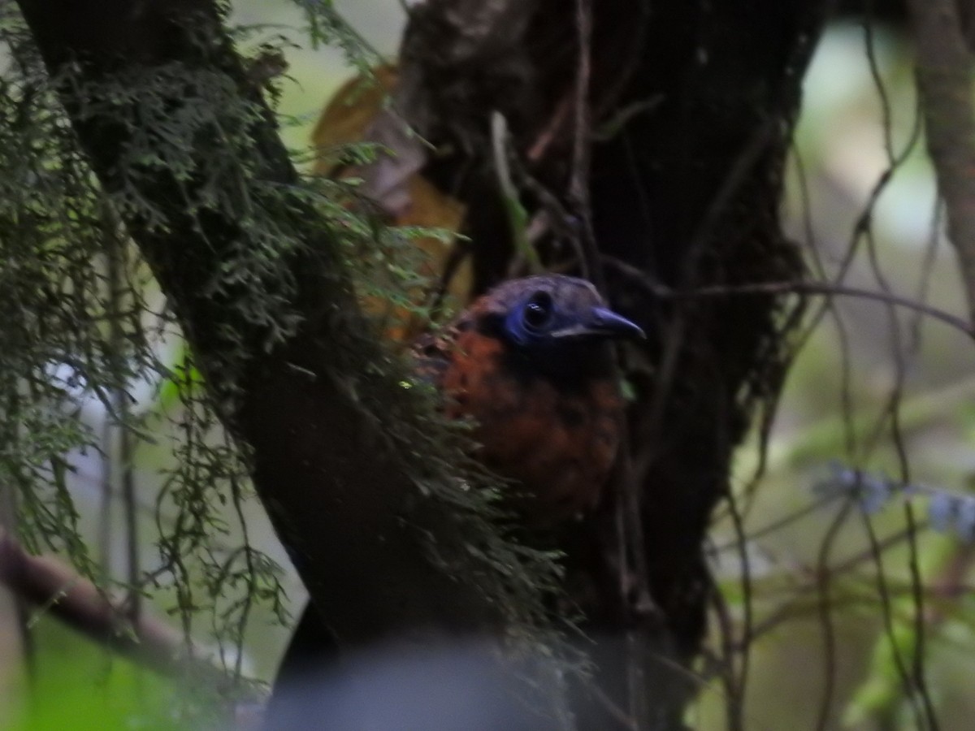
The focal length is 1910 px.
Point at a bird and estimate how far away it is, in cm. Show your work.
Location: (521, 405)
Edges: (283, 686), (600, 297)
Size in pixels = sqrt((600 - 283)^2 + (686 - 297)^2) = 502 px
Real size: about 14.0 cm
Depth = focal length * real size / size in pixels = 1910 * 14.0 / 502 = 53.3 cm
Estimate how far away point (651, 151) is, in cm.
62.6
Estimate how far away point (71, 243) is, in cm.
43.5
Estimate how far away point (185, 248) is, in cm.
40.1
